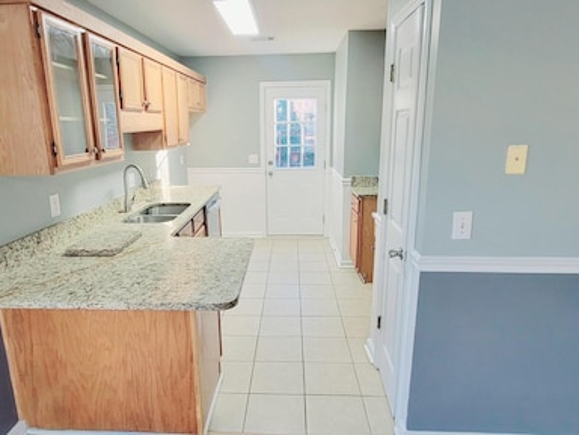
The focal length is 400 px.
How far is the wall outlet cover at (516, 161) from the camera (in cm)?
152.4
